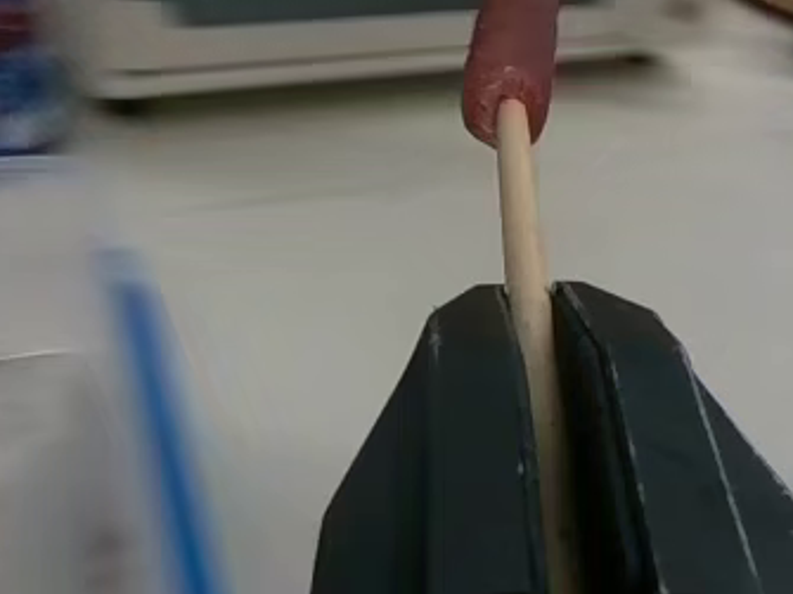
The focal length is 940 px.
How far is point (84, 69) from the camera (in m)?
0.382
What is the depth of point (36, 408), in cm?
26.8
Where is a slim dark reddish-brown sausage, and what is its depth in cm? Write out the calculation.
Pixel: (510, 29)
Endpoints: (475, 26), (557, 33)
Span in the image = √((557 - 475)² + (33 - 26)²) = 82 px
Physical span ≈ 1.3 cm
Distance from the camera = focal length × physical span / span in the image = 940 × 1.3 / 82 = 14.9 cm
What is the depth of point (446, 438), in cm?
6.8
